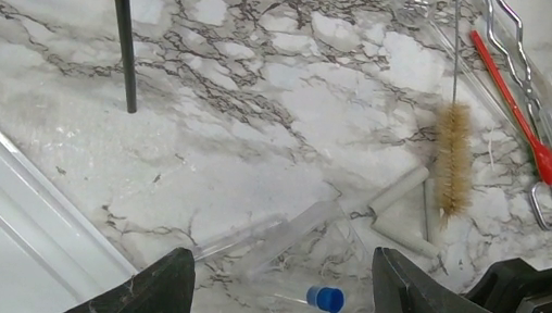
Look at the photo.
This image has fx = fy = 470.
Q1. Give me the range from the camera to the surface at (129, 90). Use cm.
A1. Around 27.6 cm

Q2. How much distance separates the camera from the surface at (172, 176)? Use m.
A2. Around 0.308 m

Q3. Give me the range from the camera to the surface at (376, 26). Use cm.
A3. Around 35.9 cm

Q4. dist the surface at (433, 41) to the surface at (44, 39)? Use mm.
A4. Around 273 mm

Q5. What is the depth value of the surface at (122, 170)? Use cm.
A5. Around 30.0 cm

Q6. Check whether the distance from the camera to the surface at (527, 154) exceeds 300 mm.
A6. Yes

